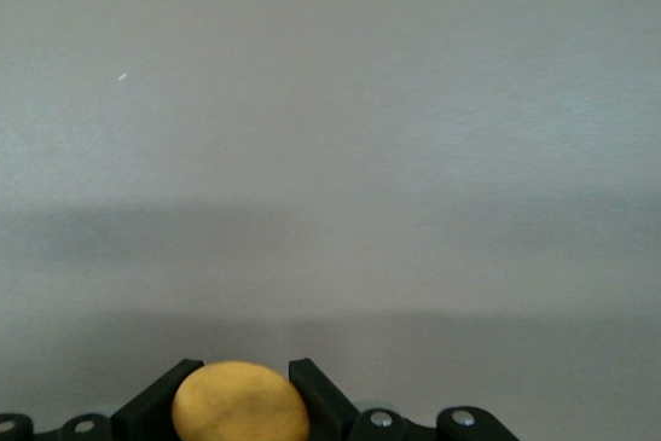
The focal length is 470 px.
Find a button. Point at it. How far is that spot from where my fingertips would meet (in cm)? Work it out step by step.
Where the fingertips would meet: pixel (247, 373), depth ~ 16.4 cm
Button: pixel (242, 418), depth ~ 11.9 cm
Ahead = object depth - fingertip depth = 11.9 - 16.4 = -4.5 cm
Right of the fingertips ~ 0.2 cm
Down from the fingertips ~ -0.5 cm
Total distance = sqrt(ahead**2 + right**2 + down**2) = sqrt((-4.5)**2 + 0.2**2 + (-0.5)**2) = 4.5 cm
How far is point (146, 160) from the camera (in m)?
0.247
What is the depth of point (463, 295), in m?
0.234
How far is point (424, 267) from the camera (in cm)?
23.6
